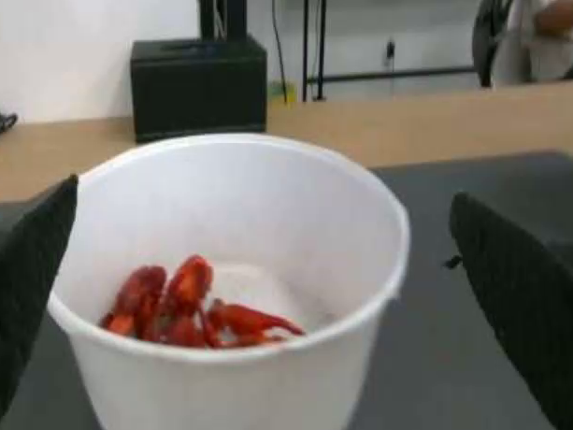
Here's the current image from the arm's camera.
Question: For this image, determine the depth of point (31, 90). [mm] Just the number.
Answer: 690

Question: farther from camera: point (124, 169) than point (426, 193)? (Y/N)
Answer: N

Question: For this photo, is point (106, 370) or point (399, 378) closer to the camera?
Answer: point (106, 370)

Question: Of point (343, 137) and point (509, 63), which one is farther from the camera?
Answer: point (509, 63)

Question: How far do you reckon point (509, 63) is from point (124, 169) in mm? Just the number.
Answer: 2172

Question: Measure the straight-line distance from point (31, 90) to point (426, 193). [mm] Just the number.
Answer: 605

